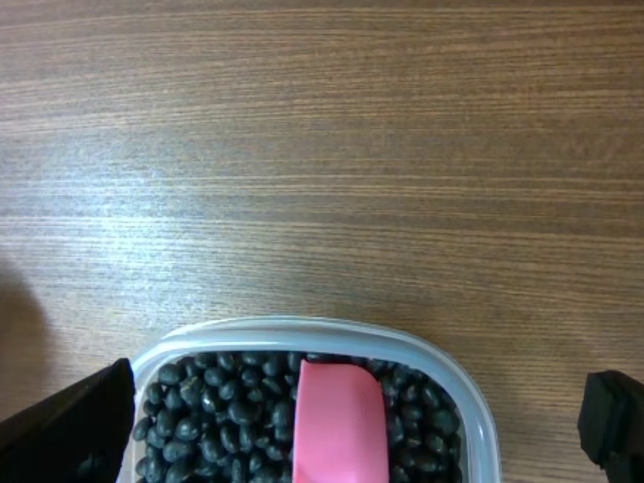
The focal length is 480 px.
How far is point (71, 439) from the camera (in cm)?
7.5
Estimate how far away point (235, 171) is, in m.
0.280
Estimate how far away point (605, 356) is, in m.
0.229
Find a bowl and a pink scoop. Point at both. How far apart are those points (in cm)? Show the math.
Bowl: pixel (270, 333), depth ≈ 19.1 cm
Pink scoop: pixel (342, 455), depth ≈ 17.5 cm
Gap across the image ≈ 5.1 cm
Depth gap = 19.1 − 17.5 = 1.6 cm
Distance = √(gap across the image² + depth gap²) = √(5.1² + 1.6²) = 5.3 cm
